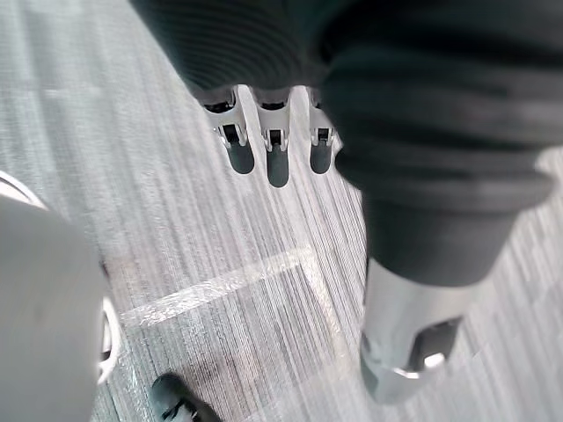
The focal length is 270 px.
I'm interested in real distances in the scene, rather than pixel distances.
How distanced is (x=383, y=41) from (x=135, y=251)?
21.21 inches

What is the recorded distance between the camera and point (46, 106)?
464 millimetres

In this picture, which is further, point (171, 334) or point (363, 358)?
point (171, 334)

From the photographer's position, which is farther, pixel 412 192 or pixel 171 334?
pixel 171 334

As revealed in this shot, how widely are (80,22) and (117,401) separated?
0.70 meters

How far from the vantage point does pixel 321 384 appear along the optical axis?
1.959 ft

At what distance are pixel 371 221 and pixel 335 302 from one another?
61.3 cm

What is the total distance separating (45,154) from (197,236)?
287 millimetres

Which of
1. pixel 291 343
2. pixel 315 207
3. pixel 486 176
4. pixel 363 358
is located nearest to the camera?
pixel 486 176

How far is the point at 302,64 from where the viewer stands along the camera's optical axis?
6.7 centimetres

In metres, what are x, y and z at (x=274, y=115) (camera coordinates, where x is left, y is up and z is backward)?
(0.008, 0.055, -0.140)

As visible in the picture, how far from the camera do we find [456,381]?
2.569 ft

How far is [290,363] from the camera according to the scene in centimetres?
57.5

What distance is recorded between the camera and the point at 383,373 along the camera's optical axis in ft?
0.34

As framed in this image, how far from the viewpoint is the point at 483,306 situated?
0.90 metres

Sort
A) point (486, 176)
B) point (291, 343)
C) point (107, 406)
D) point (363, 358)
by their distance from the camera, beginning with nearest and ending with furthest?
point (486, 176), point (363, 358), point (107, 406), point (291, 343)

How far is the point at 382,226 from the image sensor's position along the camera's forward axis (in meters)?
0.07

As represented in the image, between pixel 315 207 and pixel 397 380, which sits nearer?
pixel 397 380

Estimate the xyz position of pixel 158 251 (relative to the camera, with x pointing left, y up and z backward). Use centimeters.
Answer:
(24.7, -6.0, -50.3)

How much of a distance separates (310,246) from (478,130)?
1.961 feet

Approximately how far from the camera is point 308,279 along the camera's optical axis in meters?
0.62

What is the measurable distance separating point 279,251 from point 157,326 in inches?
10.85

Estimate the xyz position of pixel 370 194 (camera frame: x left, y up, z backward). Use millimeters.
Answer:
(-21, 6, -68)
